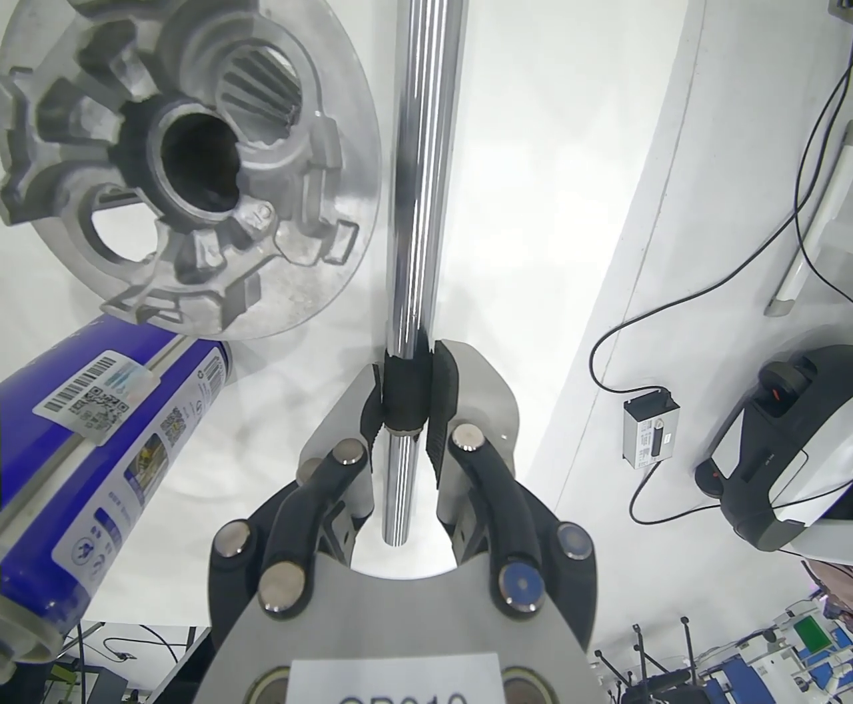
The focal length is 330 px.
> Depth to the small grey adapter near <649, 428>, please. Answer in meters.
about 0.86 m
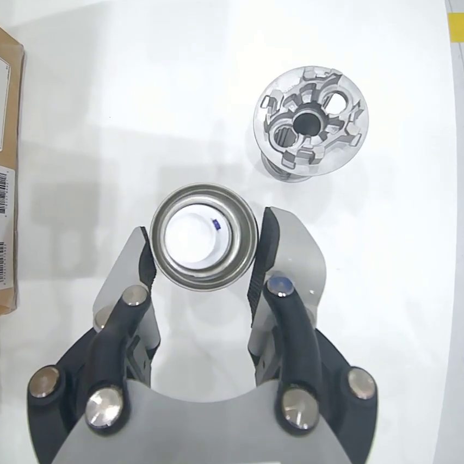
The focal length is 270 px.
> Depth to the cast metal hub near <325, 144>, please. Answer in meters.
about 0.13 m
